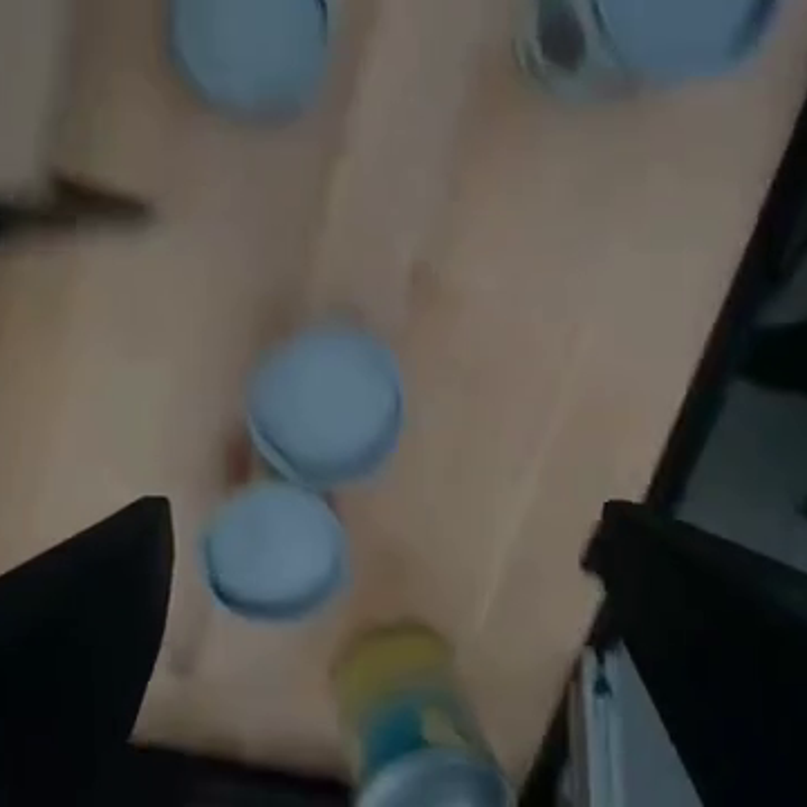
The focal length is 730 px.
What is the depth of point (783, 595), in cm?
7.3
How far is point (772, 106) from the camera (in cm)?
32.6
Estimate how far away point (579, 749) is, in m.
0.382
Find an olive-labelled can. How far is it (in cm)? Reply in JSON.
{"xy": [420, 752], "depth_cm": 28.5}
